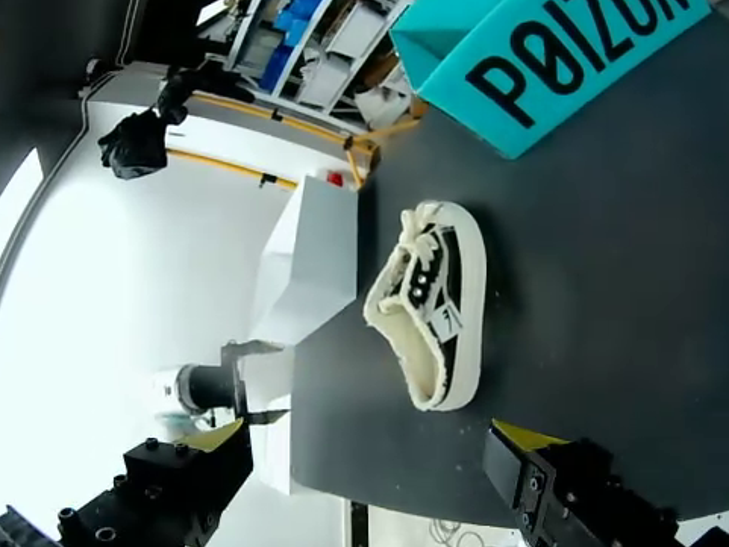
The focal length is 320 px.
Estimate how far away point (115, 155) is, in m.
1.085
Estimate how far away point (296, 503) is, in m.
1.525
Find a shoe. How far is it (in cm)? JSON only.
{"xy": [432, 303], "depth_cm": 32.9}
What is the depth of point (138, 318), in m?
1.401
